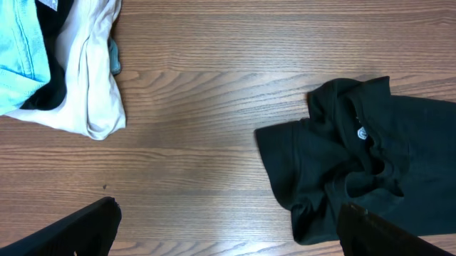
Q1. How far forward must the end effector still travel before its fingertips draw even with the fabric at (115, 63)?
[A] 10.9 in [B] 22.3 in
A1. [A]

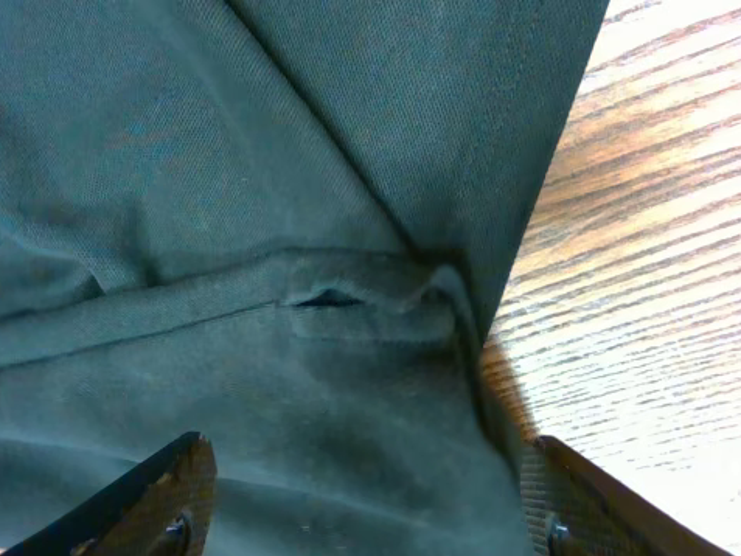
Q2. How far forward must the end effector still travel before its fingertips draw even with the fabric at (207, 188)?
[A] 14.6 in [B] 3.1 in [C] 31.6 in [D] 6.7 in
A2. [B]

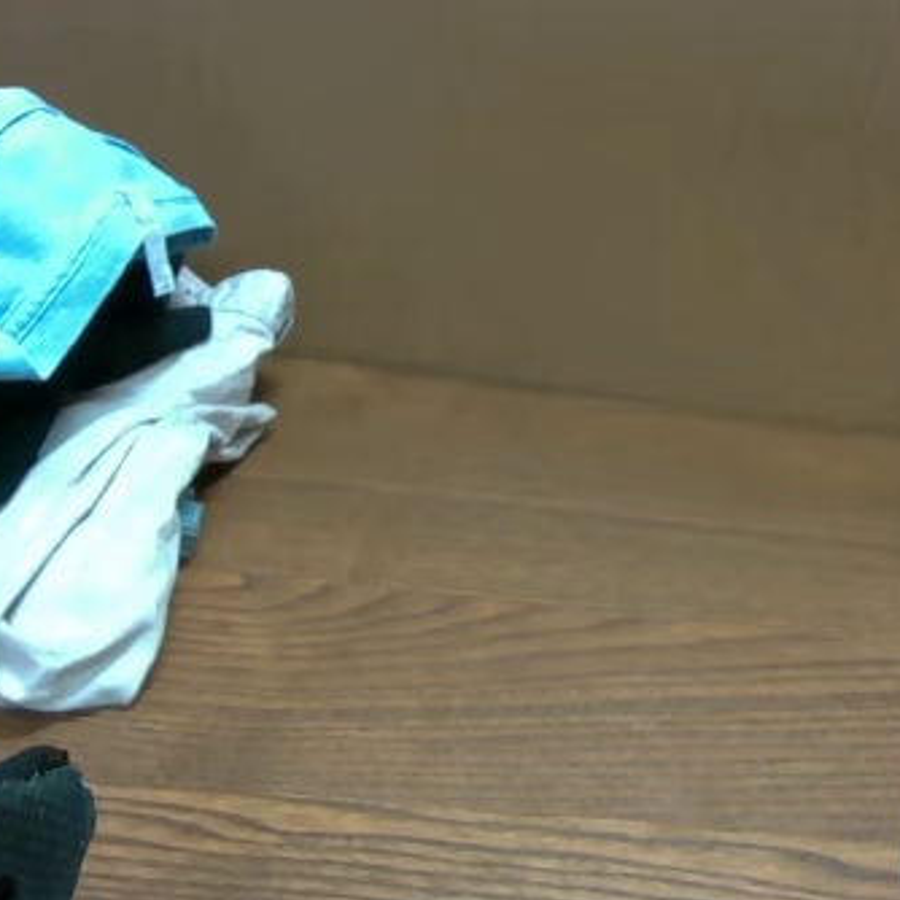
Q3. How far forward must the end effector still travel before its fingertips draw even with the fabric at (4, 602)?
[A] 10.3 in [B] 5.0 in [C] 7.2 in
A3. [C]

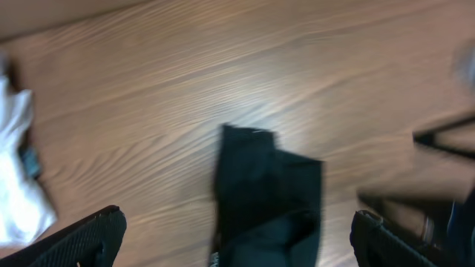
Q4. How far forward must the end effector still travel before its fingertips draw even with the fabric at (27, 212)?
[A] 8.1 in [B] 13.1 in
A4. [A]

